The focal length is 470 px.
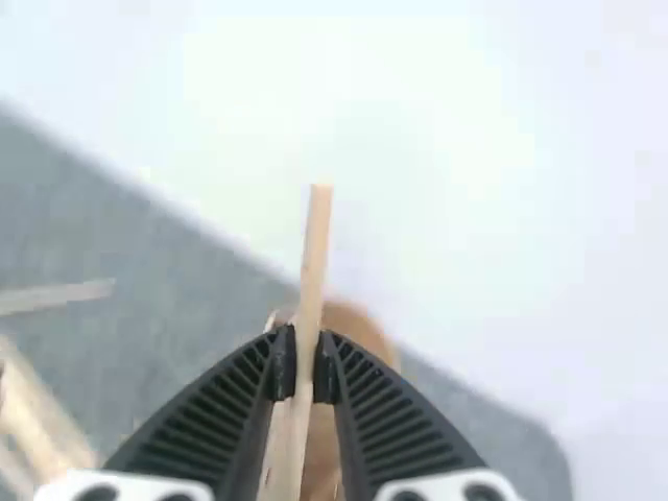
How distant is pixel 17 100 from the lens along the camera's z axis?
0.504 metres

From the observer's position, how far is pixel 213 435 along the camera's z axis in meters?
0.086

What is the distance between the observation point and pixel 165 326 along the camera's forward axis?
44.1 centimetres

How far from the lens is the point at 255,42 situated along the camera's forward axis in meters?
0.436

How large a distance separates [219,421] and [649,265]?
1.804 ft

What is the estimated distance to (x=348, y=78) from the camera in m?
0.441

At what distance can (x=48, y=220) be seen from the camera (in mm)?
447

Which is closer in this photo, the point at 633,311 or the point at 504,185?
the point at 504,185

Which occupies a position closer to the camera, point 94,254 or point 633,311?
point 94,254

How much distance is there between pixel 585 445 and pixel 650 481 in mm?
99

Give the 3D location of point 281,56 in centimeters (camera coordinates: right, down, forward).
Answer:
(-5.9, -18.1, 43.9)

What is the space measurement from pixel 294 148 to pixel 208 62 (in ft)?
0.372

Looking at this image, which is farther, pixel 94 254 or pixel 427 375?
pixel 427 375

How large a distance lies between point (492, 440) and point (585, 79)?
42.6 centimetres

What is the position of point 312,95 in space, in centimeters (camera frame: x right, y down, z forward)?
(-3.1, -15.0, 45.3)

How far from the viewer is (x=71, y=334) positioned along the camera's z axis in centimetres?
38.6

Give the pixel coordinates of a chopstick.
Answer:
[314,252]

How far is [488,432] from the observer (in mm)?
598
